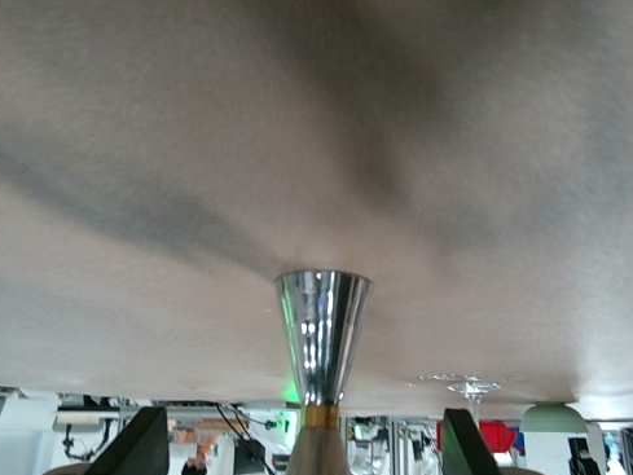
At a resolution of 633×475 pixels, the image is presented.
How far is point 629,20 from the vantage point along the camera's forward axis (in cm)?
7.0

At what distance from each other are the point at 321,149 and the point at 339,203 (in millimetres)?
27

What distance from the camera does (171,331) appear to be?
1.019ft

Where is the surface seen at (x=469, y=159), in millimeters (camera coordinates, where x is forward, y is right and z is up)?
(109, 33, 17)

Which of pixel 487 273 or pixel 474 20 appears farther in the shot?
pixel 487 273

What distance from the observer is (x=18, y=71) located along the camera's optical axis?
87 millimetres

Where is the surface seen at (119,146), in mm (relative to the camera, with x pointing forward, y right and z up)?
(109, -42, 19)

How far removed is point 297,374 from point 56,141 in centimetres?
13.0

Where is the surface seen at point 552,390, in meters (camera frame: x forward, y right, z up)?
(0.676, 0.328, -0.212)

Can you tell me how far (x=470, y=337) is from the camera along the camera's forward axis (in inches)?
11.92

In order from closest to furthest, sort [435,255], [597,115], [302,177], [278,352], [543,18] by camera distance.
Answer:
[543,18] < [597,115] < [302,177] < [435,255] < [278,352]

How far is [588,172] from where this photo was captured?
0.366 feet

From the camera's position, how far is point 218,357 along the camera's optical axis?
41.5 centimetres

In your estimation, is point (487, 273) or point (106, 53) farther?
point (487, 273)

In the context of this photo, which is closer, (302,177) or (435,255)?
(302,177)

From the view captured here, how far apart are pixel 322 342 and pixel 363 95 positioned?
0.122 metres

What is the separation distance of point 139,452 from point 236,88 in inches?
3.85

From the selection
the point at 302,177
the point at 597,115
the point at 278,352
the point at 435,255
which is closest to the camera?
the point at 597,115

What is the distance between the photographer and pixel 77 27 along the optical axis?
0.077m

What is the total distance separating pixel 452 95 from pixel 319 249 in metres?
0.085

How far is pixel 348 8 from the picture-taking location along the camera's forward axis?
71 mm

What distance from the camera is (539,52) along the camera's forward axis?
0.077 metres

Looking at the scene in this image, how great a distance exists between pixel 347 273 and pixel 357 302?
1.5cm
